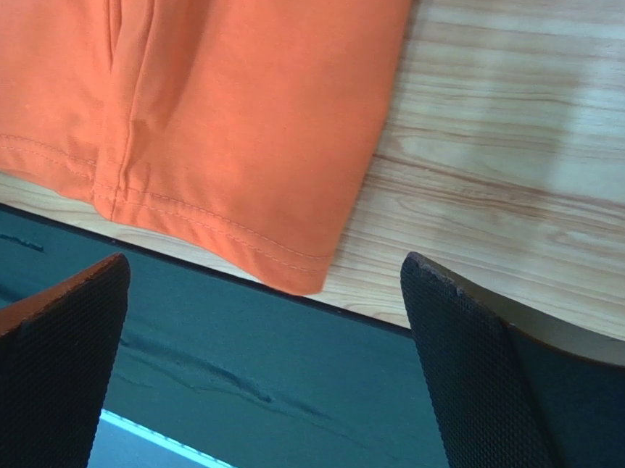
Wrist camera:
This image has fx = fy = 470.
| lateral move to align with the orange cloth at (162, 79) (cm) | left: 4.0 |
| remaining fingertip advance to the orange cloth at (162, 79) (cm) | 6.5 |
